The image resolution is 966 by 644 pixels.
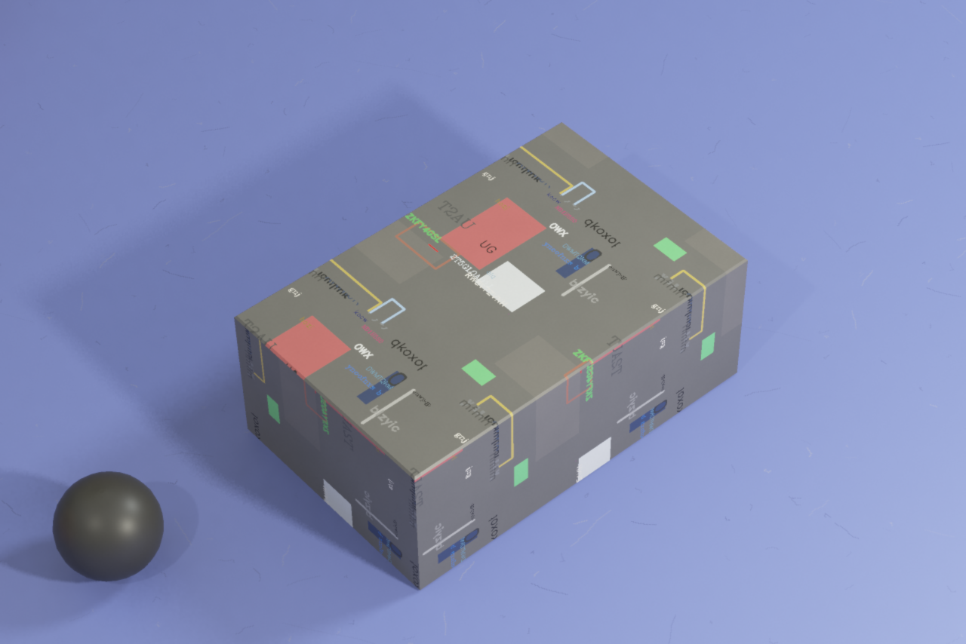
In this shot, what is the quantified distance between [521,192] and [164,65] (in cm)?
22.9

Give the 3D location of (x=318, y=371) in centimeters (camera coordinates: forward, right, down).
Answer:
(86.8, -5.9, 1.8)

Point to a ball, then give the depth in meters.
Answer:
[108, 526], 0.857 meters

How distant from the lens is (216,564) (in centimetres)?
88.9

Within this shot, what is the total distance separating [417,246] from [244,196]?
13.9 centimetres

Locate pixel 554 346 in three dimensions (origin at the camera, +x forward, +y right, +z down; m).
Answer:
(0.875, 0.026, 0.009)

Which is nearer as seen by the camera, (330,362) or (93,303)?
(330,362)

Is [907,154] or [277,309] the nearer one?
[277,309]

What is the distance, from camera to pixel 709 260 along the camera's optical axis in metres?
0.905

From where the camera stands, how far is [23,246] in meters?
1.005

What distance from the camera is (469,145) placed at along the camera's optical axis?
1045 mm

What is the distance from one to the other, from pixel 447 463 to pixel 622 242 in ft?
0.406

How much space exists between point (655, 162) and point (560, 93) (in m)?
0.060

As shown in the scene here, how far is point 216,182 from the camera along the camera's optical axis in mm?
1031

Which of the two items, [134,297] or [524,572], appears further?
[134,297]

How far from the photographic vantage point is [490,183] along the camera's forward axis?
0.935 metres

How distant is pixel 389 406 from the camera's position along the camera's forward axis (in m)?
0.856

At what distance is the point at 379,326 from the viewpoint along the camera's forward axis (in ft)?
2.898
